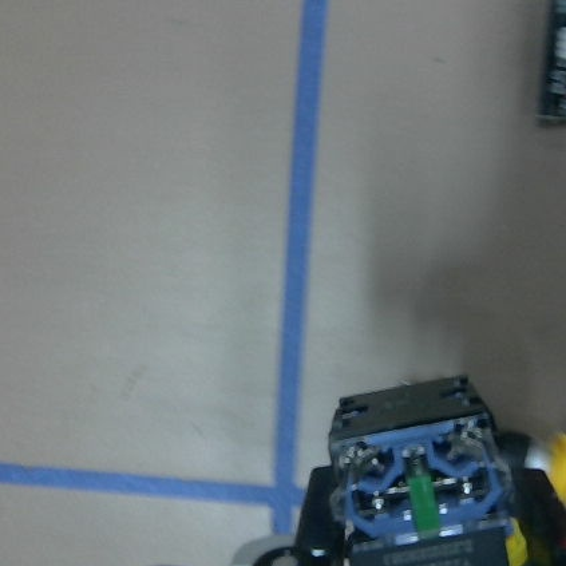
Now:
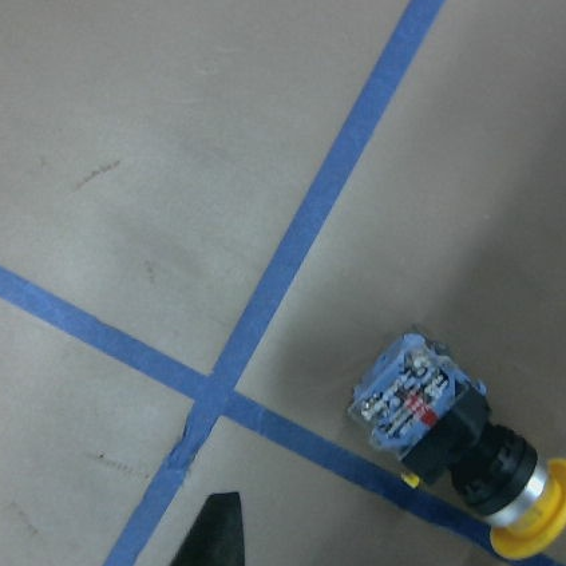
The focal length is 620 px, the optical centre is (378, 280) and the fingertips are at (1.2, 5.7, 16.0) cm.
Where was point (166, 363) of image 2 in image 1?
[239, 489]
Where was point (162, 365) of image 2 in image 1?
[237, 492]
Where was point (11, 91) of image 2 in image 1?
[53, 351]
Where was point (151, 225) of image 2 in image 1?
[186, 398]
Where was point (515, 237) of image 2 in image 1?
[449, 283]
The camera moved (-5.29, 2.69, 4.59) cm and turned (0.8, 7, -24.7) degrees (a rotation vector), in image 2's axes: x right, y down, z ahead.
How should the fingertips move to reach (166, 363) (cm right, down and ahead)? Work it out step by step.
In image 1: (239, 489)
Lens distortion: small
Without the rotation = (239, 489) rotated by (-0.8, -7, 24.7) degrees = (77, 410)
Disparity in x = 77 - 166 = -89 px
Pixels from centre = 77 - 378 = -301 px
Depth = (focal length * move right - pixels from centre * move ahead) / disparity = (620 * (-5.29) - (-301) * 4.59) / (-89) = (-3279.8 - (-1381.59)) / (-89) = -1898.21 / (-89) = 21.3 cm
Right of the camera = (x - centre x) * depth / focal length = (166 - 378) * 21.3 / 620 = -7.3 cm
Down from the camera = (y - centre y) * depth / focal length = (363 - 280) * 21.3 / 620 = 2.9 cm
Offset = (right, down, depth) - fingertips = (-7.3, 2.9, 21.3) - (1.2, 5.7, 16.0) = (-8.5, -2.8, 5.3) cm
If I closed now, would that point be between the fingertips? no
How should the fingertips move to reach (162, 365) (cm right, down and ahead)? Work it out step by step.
In image 1: (237, 492)
Lens distortion: small
Without the rotation = (237, 492) rotated by (-0.8, -7, 24.7) degrees = (73, 412)
Disparity in x = 73 - 162 = -89 px
Pixels from centre = 73 - 378 = -305 px
Depth = (focal length * move right - pixels from centre * move ahead) / disparity = (620 * (-5.29) - (-305) * 4.59) / (-89) = (-3279.8 - (-1399.95)) / (-89) = -1879.85 / (-89) = 21.1 cm
Right of the camera = (x - centre x) * depth / focal length = (162 - 378) * 21.1 / 620 = -7.4 cm
Down from the camera = (y - centre y) * depth / focal length = (365 - 280) * 21.1 / 620 = 2.9 cm
Offset = (right, down, depth) - fingertips = (-7.4, 2.9, 21.1) - (1.2, 5.7, 16.0) = (-8.6, -2.8, 5.1) cm
If I closed now, would that point be between the fingertips? no
